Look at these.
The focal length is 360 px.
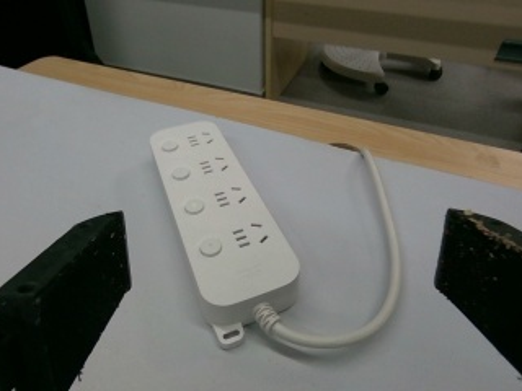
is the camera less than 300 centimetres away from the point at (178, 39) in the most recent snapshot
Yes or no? Yes
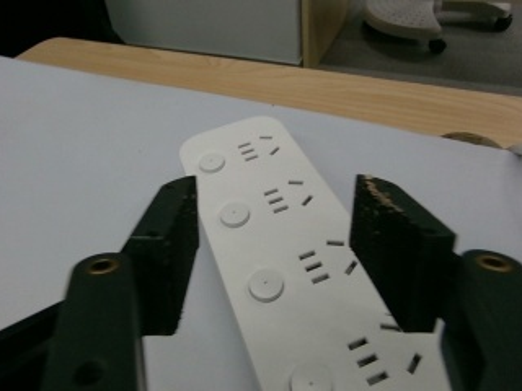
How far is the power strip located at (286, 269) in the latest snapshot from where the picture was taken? 15 centimetres, roughly.
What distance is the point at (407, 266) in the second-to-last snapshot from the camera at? Maybe 27 centimetres.
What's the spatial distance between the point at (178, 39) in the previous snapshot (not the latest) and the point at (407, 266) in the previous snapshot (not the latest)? They're about 147 centimetres apart.
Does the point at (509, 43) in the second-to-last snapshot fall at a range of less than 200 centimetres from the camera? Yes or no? Yes
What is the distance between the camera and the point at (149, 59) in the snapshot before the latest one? Estimated at 159 centimetres.
